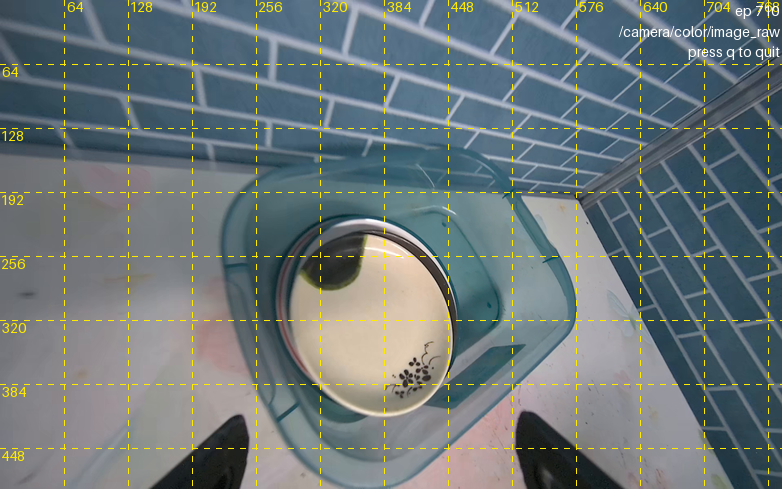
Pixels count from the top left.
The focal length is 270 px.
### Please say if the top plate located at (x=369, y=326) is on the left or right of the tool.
Left.

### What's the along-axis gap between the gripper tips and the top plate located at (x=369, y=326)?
Around 5.7 inches.

